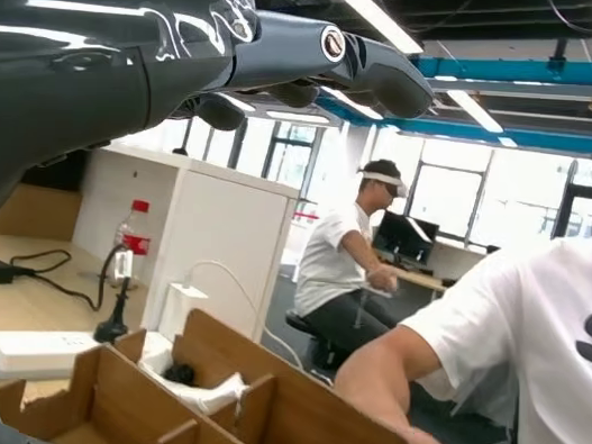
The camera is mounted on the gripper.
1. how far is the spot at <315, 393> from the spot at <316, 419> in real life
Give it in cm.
1.2 centimeters
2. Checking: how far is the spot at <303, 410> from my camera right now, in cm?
23.6 centimeters
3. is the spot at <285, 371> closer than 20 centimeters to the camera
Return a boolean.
False
